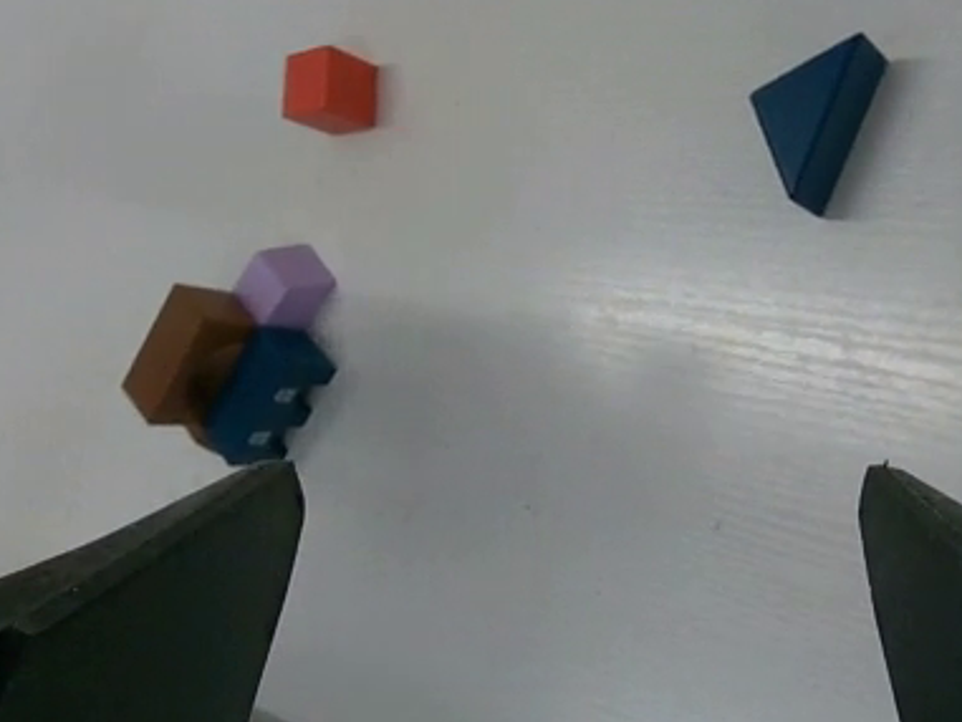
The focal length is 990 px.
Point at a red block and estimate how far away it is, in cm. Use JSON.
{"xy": [329, 89], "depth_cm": 43.2}
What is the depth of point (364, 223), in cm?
45.4
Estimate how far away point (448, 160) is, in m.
0.43
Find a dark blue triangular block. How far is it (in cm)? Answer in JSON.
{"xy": [811, 109], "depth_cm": 31.5}
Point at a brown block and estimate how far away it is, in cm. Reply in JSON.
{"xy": [195, 342], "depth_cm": 43.0}
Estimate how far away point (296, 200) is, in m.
0.48
